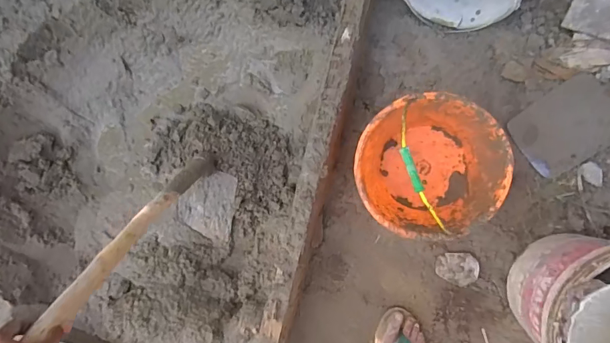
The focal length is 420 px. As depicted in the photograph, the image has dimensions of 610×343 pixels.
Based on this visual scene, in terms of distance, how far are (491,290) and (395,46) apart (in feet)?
2.122

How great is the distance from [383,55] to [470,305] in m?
0.657

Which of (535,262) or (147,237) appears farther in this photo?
(147,237)

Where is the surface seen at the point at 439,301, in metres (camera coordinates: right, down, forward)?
(0.332, 0.321, 1.036)

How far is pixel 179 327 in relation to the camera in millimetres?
1019

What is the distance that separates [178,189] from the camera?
0.963 metres

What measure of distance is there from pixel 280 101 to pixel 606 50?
778 millimetres

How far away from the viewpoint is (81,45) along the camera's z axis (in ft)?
3.690

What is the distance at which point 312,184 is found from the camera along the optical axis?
3.116 feet

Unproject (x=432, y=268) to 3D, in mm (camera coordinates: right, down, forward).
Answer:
(315, 239, 1035)

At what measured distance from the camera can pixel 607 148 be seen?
37.69 inches

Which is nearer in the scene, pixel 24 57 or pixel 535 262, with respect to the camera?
pixel 535 262

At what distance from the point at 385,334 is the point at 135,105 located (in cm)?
89.4

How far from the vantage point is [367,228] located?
105.4 centimetres

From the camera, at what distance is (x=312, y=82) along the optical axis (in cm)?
108.0

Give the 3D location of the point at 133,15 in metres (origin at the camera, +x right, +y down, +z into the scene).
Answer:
(-0.445, -0.405, 1.104)

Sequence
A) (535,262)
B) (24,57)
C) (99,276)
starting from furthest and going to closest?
(24,57), (535,262), (99,276)

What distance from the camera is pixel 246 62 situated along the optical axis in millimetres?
1127

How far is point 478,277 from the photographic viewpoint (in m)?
1.024

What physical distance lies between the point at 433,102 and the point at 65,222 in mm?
1035

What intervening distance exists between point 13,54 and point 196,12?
1.562 ft

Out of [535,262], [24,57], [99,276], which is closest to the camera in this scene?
[99,276]

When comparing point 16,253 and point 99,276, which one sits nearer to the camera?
point 99,276
